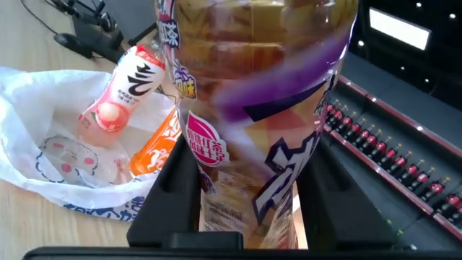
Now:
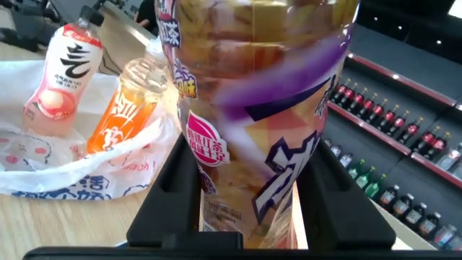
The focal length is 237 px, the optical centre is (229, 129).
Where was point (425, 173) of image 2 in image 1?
[447, 238]
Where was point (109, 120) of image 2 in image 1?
[159, 141]
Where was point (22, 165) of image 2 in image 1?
[74, 174]
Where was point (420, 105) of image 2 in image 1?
[447, 163]
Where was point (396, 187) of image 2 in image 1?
[413, 247]
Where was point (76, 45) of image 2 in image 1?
[145, 66]
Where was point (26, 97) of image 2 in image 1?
[84, 106]
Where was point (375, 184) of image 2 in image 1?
hidden
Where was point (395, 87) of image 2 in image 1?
[421, 140]
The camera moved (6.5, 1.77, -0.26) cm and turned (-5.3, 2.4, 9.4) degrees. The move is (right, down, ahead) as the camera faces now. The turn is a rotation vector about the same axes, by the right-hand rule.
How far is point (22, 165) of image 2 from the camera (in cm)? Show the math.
In image 1: (74, 174)
Lens distortion: small
Corrected for the turn = (74, 174) rotated by (5.3, -2.4, -9.4) degrees = (70, 178)
Disparity in x = 70 - 22 = 48 px
Pixels from centre = 70 - 229 = -159 px
Depth = (focal length * move right - pixels from centre * move ahead) / disparity = (237 * 6.5 - (-159) * (-0.26)) / 48 = (1540.5 - 41.34) / 48 = 1499.16 / 48 = 31.2 cm
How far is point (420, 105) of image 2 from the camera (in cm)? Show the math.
In image 1: (447, 163)
Lens distortion: small
Corrected for the turn = (447, 163) rotated by (5.3, -2.4, -9.4) degrees = (430, 106)
Disparity in x = 430 - 420 = 10 px
Pixels from centre = 430 - 229 = 201 px
Depth = (focal length * move right - pixels from centre * move ahead) / disparity = (237 * 6.5 - 201 * (-0.26)) / 10 = (1540.5 - (-52.26)) / 10 = 1592.76 / 10 = 159.3 cm
